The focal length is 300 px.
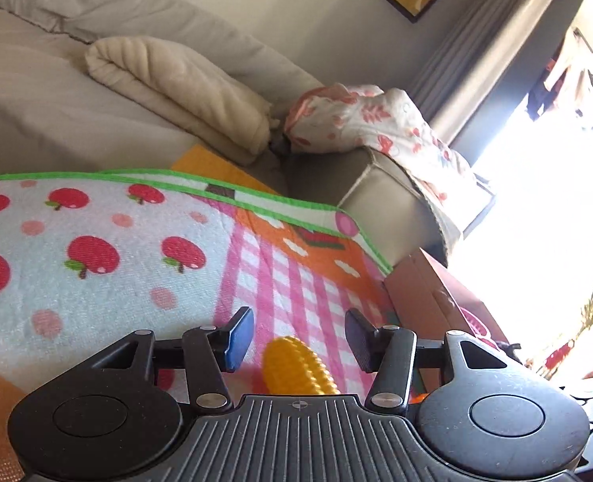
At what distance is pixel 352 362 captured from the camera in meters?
0.212

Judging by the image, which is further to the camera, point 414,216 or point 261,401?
point 414,216

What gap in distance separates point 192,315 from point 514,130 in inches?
117.78

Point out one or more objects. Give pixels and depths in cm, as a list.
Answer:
- beige sofa (60, 111): 32.4 cm
- folded blanket (187, 95): 48.2 cm
- corn (298, 368): 11.7 cm

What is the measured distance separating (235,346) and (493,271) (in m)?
2.723

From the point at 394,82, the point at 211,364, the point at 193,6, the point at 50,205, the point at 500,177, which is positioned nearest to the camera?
the point at 211,364

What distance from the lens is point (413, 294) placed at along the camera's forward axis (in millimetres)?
325

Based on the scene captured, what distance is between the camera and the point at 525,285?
1869 mm

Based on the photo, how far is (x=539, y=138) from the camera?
138.1 cm

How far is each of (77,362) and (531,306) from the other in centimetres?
259.0

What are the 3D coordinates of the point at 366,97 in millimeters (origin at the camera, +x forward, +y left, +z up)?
(512, -134, 276)

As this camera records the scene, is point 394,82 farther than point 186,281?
Yes

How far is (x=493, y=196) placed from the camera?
2368mm

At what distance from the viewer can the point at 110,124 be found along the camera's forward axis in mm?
378

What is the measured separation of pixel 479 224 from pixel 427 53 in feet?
6.499

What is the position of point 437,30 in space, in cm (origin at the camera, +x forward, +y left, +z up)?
(94.9, -61.6, 92.4)

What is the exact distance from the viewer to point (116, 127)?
0.382 m

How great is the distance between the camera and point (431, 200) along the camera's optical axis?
0.458 metres
